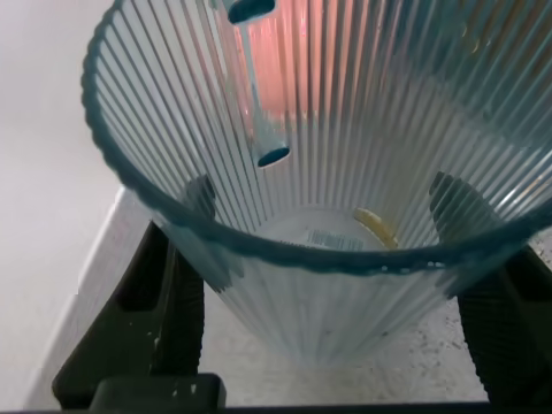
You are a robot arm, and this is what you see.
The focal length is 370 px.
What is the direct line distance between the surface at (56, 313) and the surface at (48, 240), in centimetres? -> Close to 23.9 cm.
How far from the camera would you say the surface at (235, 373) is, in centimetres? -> Roughly 44.2 cm.
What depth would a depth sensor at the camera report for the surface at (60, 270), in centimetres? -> About 61.3 cm from the camera.
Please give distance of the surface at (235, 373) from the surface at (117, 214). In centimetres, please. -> approx 29.1 cm
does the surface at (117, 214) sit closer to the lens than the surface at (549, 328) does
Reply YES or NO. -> NO
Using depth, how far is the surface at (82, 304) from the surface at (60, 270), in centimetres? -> Best guess: 9.1 cm.
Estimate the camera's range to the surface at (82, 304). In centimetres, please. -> Estimated at 67.1 cm.
